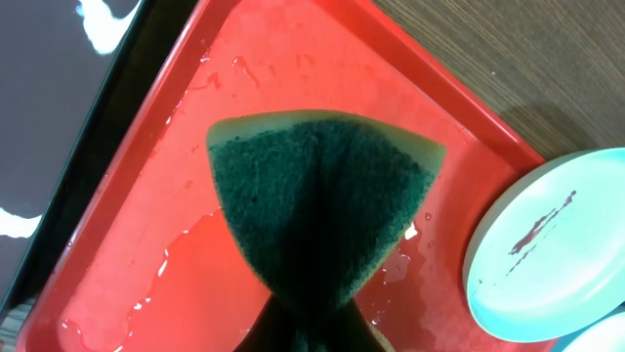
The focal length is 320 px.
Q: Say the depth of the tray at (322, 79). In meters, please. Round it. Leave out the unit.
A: 0.19
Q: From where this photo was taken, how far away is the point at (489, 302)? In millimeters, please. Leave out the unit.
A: 285
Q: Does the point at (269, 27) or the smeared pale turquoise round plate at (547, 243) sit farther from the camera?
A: smeared pale turquoise round plate at (547, 243)
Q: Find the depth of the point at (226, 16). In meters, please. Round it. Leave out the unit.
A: 0.17
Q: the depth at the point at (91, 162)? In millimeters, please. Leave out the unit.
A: 174
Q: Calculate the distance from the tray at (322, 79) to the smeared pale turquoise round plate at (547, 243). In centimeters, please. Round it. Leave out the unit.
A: 24
